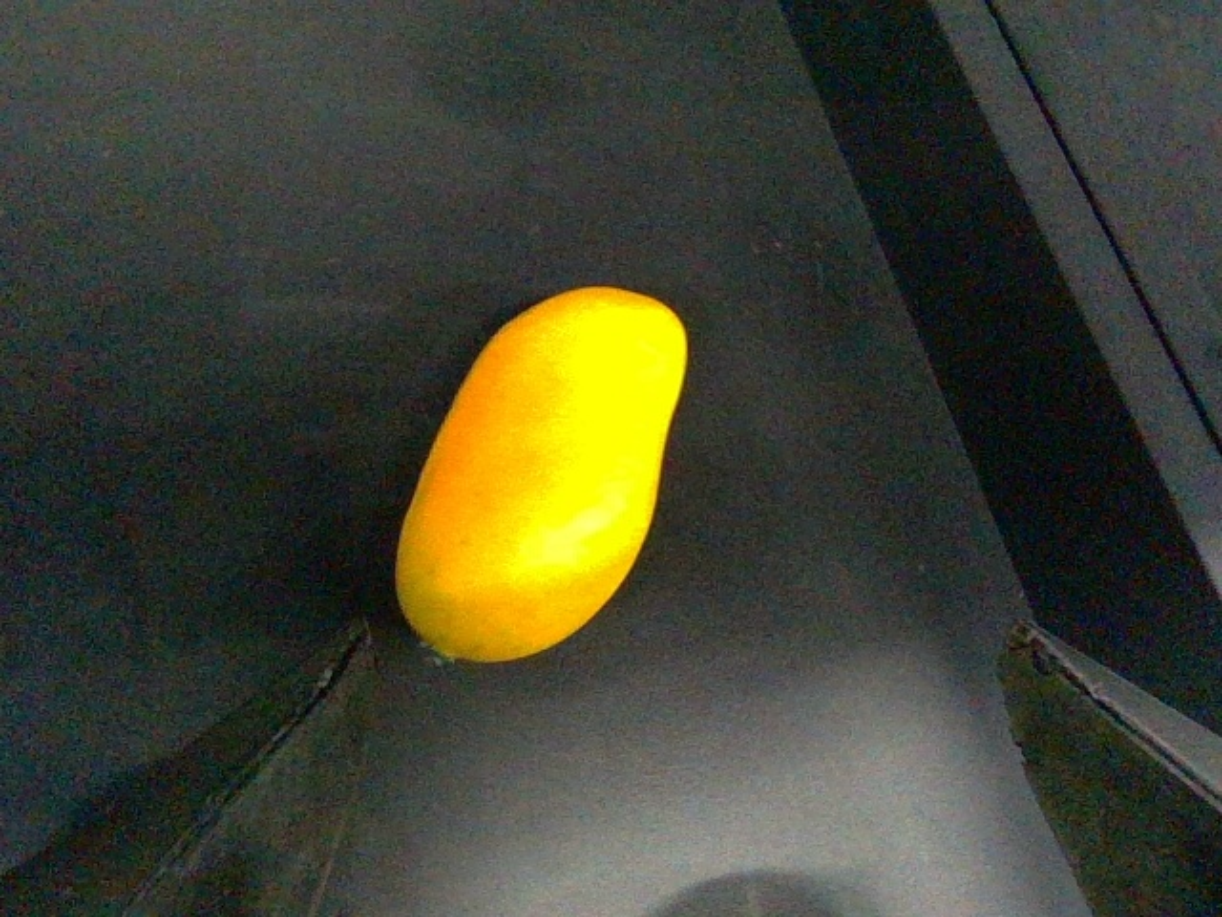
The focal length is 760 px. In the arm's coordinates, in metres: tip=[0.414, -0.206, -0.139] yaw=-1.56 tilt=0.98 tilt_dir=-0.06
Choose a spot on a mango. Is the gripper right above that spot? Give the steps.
Mango: pixel (531, 505)
Spot straight below the gripper: (590, 736)
Offset right in the image ≈ -0.020 m
Offset up in the image ≈ 0.044 m
Image right, in the arm's axes = (cos(yaw), sin(yaw)) = (cos(-1.56), sin(-1.56)) = (0.011, -1.000)
Image up, in the arm's axes = (-sin(yaw), cos(yaw)) = (1.000, 0.011)
Move = offset right * image right + offset up * image up = -0.020 * (0.011, -1.000) + 0.044 * (1.000, 0.011) = (0.044, 0.020) m
Goal = tip + move = (0.414, -0.206) + (0.044, 0.020) = (0.458, -0.186) m
Length of the move = sqrt(0.044^2 + 0.020^2) = 0.048 m
Lined up (within 0.02 m)? 0.048 >= 0.02, so no
